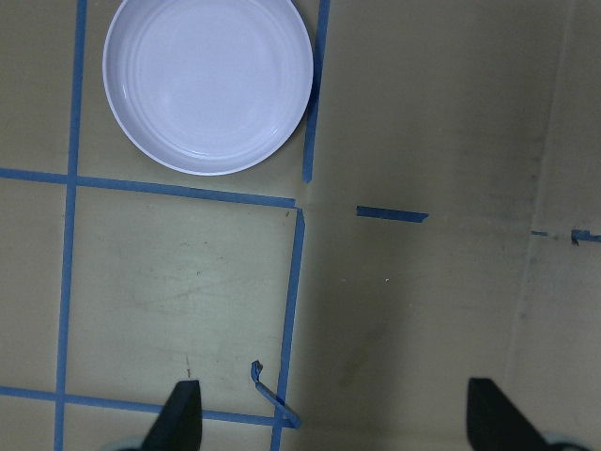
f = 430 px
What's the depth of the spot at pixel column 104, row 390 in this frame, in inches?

Looks like 18.8 in.

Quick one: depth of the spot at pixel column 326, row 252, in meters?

The spot at pixel column 326, row 252 sits about 0.455 m away.

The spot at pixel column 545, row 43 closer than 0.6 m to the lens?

yep

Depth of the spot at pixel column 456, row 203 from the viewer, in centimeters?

The spot at pixel column 456, row 203 sits about 44.7 cm away.

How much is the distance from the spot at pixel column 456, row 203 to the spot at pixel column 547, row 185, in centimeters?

Around 9.4 cm, point to point.

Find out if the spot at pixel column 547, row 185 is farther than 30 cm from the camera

yep

